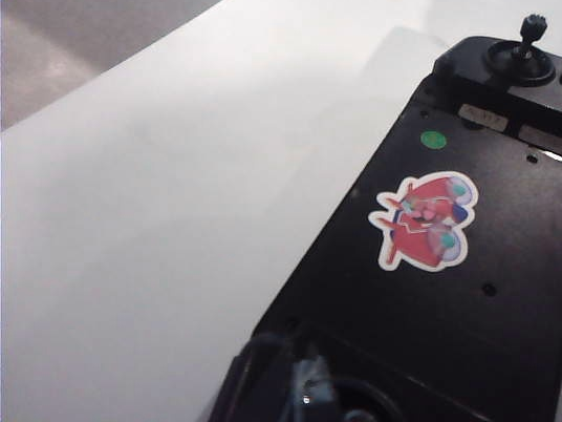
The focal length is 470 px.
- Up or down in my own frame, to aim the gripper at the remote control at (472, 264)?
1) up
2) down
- 2
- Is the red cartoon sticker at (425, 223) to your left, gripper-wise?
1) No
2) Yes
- 1
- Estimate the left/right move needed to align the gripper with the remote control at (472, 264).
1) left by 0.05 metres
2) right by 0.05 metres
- 2
